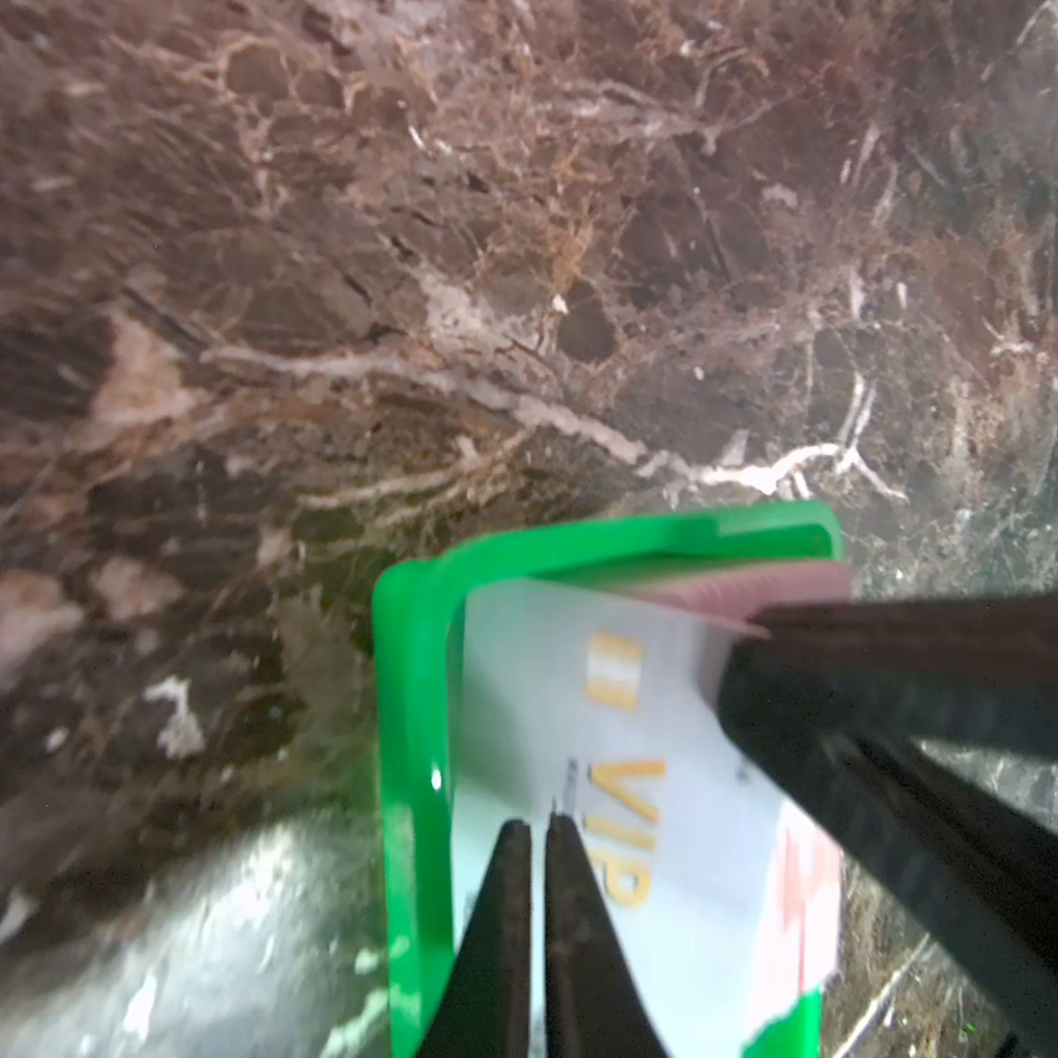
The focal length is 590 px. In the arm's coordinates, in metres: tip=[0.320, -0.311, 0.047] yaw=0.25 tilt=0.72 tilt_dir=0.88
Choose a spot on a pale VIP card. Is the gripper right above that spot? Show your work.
Pale VIP card: at (588, 729)
Spot straight below the gripper: (473, 805)
Offset right in the picture ≈ 0.011 m
Offset up in the picture ≈ 0.017 m
Picture right, in the arm's axes = (cos(yaw), sin(yaw)) = (cos(0.25), sin(0.25)) = (0.969, 0.247)
Picture up, in the arm's axes = (-sin(yaw), cos(yaw)) = (-0.247, 0.969)
Move = offset right × picture right + offset up × picture up = 0.011 × (0.969, 0.247) + 0.017 × (-0.247, 0.969) = (0.006, 0.019) m
Target = tip + move = (0.320, -0.311) + (0.006, 0.019) = (0.326, -0.292) m
Length of the move = √(0.006² + 0.019²) = 0.01992 m
Lined up (within 0.02 m)? 0.01992 < 0.02, so yes
